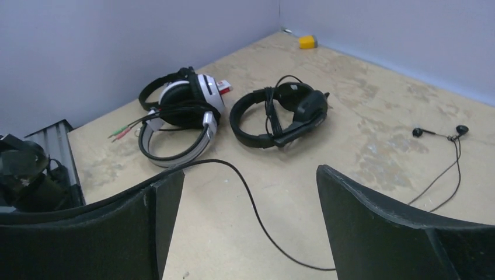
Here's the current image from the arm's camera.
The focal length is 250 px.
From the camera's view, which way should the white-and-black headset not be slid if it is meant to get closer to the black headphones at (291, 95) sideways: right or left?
Left.

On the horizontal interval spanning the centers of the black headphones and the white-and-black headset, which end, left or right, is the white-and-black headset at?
Left.

